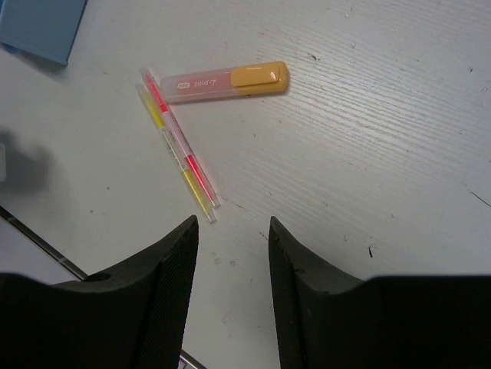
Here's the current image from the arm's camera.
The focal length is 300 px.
1. Depth reading at the pen @ column 180, row 145 (cm)?
27.7 cm
2. After going 7 cm forward, am I still short of the highlighter @ column 224, row 82?
yes
3. Is the pen @ column 180, row 145 sitting left or right of the fingertips?
left
4. what's the forward distance to the light blue bin @ column 38, row 27 from the fingertips along the gripper's axis
Use cm.
22.2 cm
5. Is the highlighter @ column 224, row 82 within 0.85 cm of the gripper's line of approach?
no
